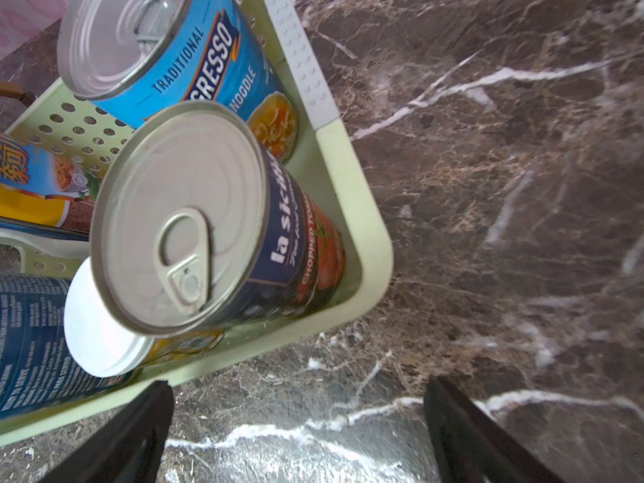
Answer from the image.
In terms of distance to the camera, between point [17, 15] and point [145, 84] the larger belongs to point [17, 15].
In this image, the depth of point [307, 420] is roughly 0.17 m.
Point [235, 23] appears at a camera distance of 0.13 m.
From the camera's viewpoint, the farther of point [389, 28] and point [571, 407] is point [389, 28].
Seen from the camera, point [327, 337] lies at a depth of 0.17 m.
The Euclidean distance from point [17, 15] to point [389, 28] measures 0.62 m.
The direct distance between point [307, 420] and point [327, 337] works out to 0.05 m.
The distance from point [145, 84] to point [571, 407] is 0.23 m.
